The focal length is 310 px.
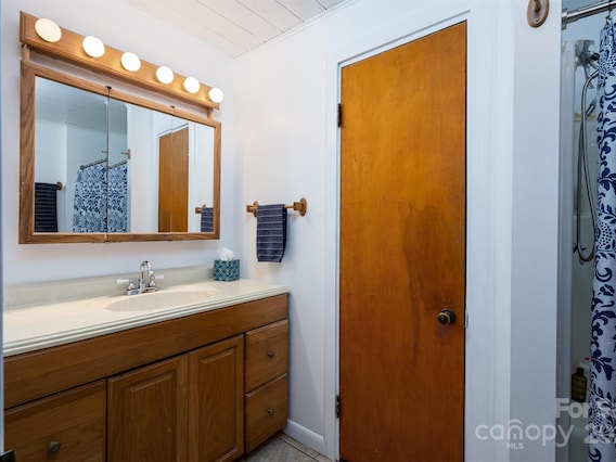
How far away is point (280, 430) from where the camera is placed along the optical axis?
1.84 meters

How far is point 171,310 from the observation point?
130 centimetres

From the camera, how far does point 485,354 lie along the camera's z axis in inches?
45.8

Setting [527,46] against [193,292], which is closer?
[527,46]

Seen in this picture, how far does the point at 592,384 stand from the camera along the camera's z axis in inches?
37.3

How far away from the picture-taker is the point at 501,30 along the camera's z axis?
3.67 ft

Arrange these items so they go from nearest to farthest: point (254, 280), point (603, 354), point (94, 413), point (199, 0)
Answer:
1. point (603, 354)
2. point (94, 413)
3. point (199, 0)
4. point (254, 280)

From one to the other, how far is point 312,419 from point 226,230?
1290 millimetres

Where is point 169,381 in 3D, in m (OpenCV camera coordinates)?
(-0.57, 0.62, 1.29)

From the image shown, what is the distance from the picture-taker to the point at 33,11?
1.40 metres

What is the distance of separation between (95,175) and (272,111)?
104 centimetres

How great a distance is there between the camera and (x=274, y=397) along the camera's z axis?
1.74m

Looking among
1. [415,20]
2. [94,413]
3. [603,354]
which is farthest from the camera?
[415,20]

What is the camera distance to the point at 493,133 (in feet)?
3.76

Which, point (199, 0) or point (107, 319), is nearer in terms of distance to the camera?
point (107, 319)

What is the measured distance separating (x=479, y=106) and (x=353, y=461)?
5.83ft

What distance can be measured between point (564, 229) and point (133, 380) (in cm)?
162

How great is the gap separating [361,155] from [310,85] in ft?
1.84

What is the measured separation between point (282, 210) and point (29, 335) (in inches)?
46.5

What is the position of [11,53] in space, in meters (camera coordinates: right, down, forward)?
(-1.26, -0.75, 1.36)

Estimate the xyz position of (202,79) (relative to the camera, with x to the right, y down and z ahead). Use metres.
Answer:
(-0.68, -0.98, 2.02)

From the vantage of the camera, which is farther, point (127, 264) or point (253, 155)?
point (253, 155)

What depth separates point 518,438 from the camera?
101 cm
